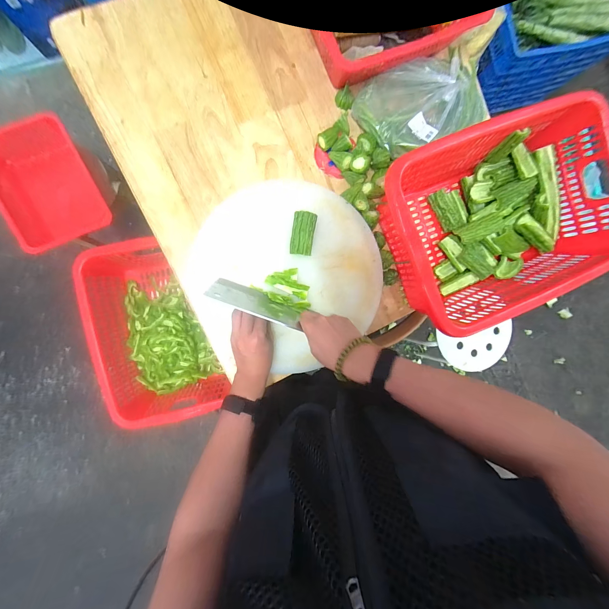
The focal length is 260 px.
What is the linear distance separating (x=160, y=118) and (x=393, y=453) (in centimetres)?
66.4

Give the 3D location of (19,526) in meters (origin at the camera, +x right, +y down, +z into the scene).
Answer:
(-1.093, 0.849, 1.004)

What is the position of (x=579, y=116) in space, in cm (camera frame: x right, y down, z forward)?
(49.7, -33.9, 47.4)

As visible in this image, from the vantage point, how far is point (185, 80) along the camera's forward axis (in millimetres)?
498

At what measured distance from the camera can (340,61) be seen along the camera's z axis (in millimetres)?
461

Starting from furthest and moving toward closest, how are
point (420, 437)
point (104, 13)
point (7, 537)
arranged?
point (7, 537) > point (104, 13) > point (420, 437)

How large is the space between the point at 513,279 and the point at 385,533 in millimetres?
601

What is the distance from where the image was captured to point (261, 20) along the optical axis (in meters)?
0.51

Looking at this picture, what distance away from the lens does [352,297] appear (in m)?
0.54

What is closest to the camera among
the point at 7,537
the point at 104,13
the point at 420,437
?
the point at 420,437

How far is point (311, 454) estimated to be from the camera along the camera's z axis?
0.30m

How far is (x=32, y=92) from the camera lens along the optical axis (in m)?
1.02

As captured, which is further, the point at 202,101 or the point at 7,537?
the point at 7,537

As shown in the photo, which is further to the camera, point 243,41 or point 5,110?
point 5,110

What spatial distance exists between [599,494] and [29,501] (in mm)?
1645

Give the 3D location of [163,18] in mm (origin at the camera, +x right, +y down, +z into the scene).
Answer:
(-260, -526, 482)

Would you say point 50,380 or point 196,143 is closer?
point 196,143

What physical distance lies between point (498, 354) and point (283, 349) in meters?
0.98

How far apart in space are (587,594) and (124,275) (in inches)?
36.20

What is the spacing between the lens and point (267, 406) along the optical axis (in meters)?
0.51

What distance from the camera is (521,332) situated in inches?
70.34

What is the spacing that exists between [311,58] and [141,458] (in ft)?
5.04

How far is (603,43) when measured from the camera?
1.02 meters
